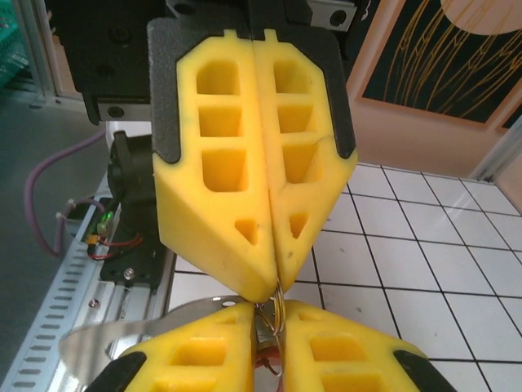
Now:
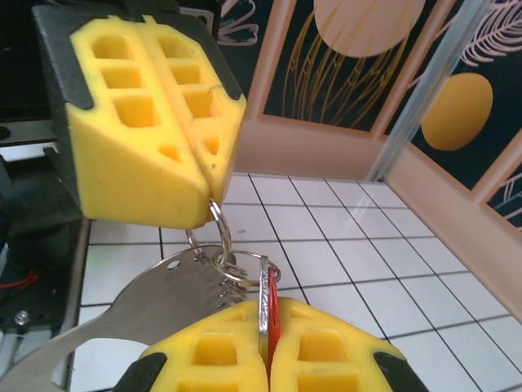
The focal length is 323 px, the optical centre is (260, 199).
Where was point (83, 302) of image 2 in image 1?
[177, 268]
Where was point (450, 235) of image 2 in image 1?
out of view
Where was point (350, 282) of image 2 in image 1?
[438, 291]
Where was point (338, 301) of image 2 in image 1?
[423, 310]
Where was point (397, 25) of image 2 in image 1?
out of view
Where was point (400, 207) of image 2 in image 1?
[509, 213]
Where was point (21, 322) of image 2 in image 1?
[128, 278]
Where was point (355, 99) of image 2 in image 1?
[473, 84]
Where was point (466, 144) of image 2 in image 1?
out of view
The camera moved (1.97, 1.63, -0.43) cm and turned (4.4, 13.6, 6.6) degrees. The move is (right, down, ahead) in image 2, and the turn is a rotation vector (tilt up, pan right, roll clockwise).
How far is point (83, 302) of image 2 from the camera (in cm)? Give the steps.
In image 1: (177, 268)
Lens distortion: small
Corrected for the turn = (177, 268) rotated by (-4.4, -13.6, -6.6) degrees = (97, 317)
Disparity in y = 317 - 302 = 15 px
Pixels from centre = 317 - 199 = 118 px
Depth = (focal length · move down - pixels from centre · move ahead) / disparity = (323 · 1.63 - 118 · (-0.43)) / 15 = (526.49 - (-50.74)) / 15 = 577.23 / 15 = 38.5 cm
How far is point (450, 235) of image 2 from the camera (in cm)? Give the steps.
In image 1: out of view, so can't triangulate
Estimated depth ≈ 74.0 cm
